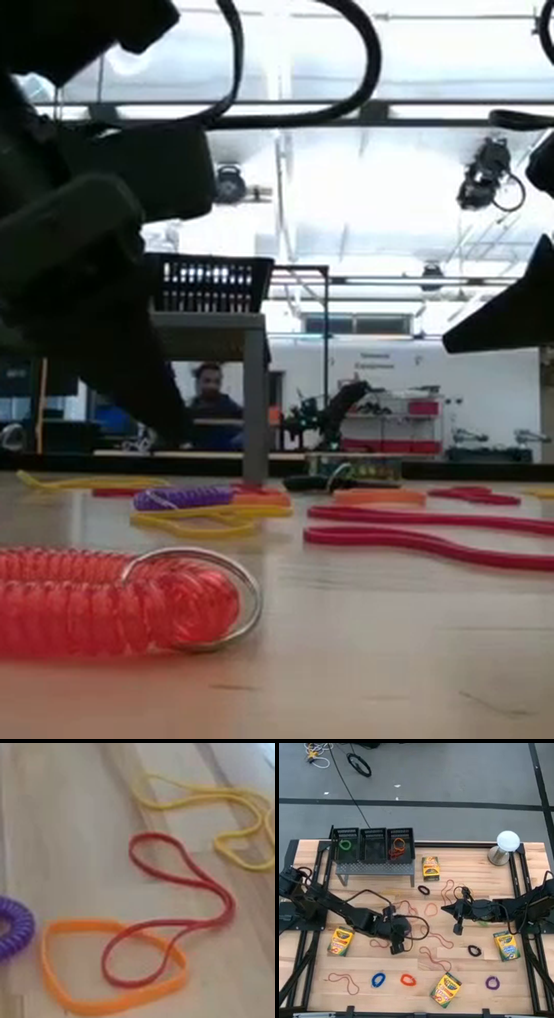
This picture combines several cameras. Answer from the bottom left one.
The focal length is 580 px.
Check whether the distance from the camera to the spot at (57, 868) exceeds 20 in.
No
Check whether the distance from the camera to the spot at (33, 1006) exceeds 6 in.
Yes
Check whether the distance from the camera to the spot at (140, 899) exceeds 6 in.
Yes
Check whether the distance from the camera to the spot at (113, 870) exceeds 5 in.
Yes
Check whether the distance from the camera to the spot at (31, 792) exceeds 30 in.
No
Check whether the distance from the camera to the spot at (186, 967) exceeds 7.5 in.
Yes
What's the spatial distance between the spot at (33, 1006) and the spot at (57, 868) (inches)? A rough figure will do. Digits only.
4
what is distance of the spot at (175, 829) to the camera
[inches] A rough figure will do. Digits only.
13
